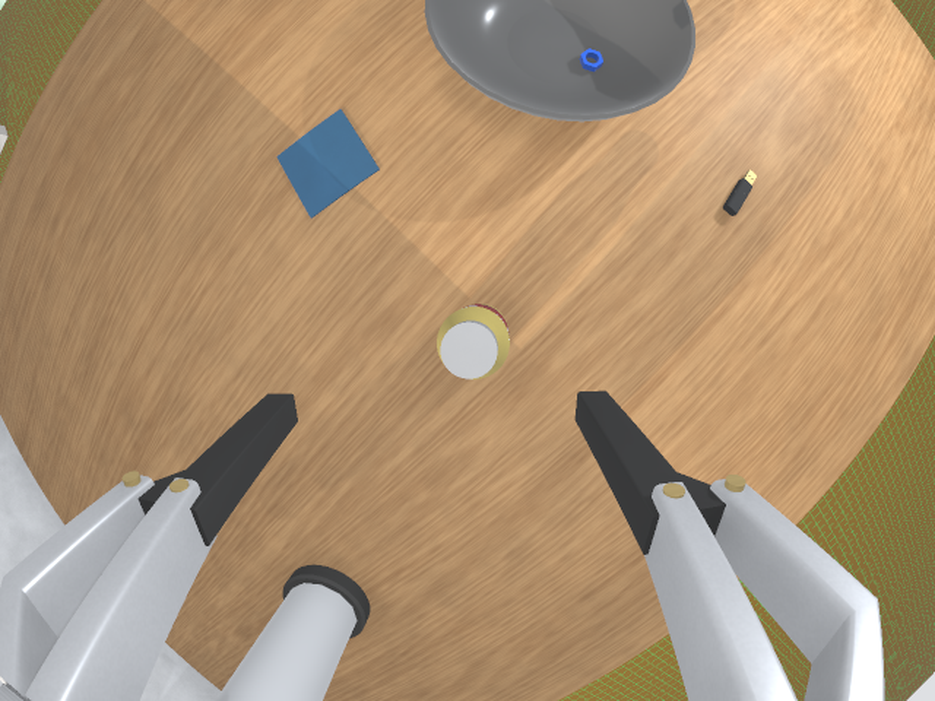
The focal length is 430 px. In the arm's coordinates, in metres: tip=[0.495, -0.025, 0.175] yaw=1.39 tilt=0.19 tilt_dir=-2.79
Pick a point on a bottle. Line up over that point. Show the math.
Bottle: at (474, 342)
Where the gripper would land: (463, 358)
Gap right in the picture ≈ 0.006 m
Gap up in the picture ≈ 0.008 m
Picture right, in the arm's axes = (cos(yaw), sin(yaw)) = (cos(1.39), sin(1.39)) = (0.180, 0.984)
Picture up, in the arm's axes = (-sin(yaw), cos(yaw)) = (-0.984, 0.180)
Move = gap right * picture right + gap up * picture up = 0.006 * (0.180, 0.984) + 0.008 * (-0.984, 0.180) = (-0.007, 0.007) m
Target = tip + move = (0.495, -0.025) + (-0.007, 0.007) = (0.488, -0.018) m
Length of the move = sqrt((-0.007)^2 + 0.007^2) = 0.010 m
Lined up before moving (within 0.02 m)? 0.010 < 0.02, so yes
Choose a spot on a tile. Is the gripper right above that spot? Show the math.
Tile: at (327, 162)
Where the gripper would land: (463, 358)
Gap right in the picture ≈ -0.116 m
Gap up in the picture ≈ 0.141 m
Picture right, in the arm's axes = (cos(yaw), sin(yaw)) = (cos(1.39), sin(1.39)) = (0.180, 0.984)
Picture up, in the arm's axes = (-sin(yaw), cos(yaw)) = (-0.984, 0.180)
Move = gap right * picture right + gap up * picture up = -0.116 * (0.180, 0.984) + 0.141 * (-0.984, 0.180) = (-0.160, -0.089) m
Target = tip + move = (0.495, -0.025) + (-0.160, -0.089) = (0.335, -0.114) m
Length of the move = sqrt((-0.160)^2 + (-0.089)^2) = 0.183 m
Lined up (within 0.02 m)? 0.183 >= 0.02, so no
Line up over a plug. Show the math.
Plug: at (739, 193)
Where the gripper would land: (463, 358)
Gap right in the picture ≈ 0.210 m
Gap up in the picture ≈ 0.118 m
Picture right, in the arm's axes = (cos(yaw), sin(yaw)) = (cos(1.39), sin(1.39)) = (0.180, 0.984)
Picture up, in the arm's axes = (-sin(yaw), cos(yaw)) = (-0.984, 0.180)
Move = gap right * picture right + gap up * picture up = 0.210 * (0.180, 0.984) + 0.118 * (-0.984, 0.180) = (-0.078, 0.228) m
Target = tip + move = (0.495, -0.025) + (-0.078, 0.228) = (0.417, 0.203) m
Length of the move = sqrt((-0.078)^2 + 0.228^2) = 0.241 m
Lined up before moving (within 0.02 m)? 0.241 >= 0.02, so no
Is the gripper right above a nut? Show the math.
Nut: at (593, 56)
Where the gripper would land: (463, 358)
Gap right in the picture ≈ 0.096 m
Gap up in the picture ≈ 0.226 m
Picture right, in the arm's axes = (cos(yaw), sin(yaw)) = (cos(1.39), sin(1.39)) = (0.180, 0.984)
Picture up, in the arm's axes = (-sin(yaw), cos(yaw)) = (-0.984, 0.180)
Move = gap right * picture right + gap up * picture up = 0.096 * (0.180, 0.984) + 0.226 * (-0.984, 0.180) = (-0.205, 0.135) m
Target = tip + move = (0.495, -0.025) + (-0.205, 0.135) = (0.290, 0.110) m
Length of the move = sqrt((-0.205)^2 + 0.135^2) = 0.245 m
Lined up (within 0.02 m)? 0.245 >= 0.02, so no
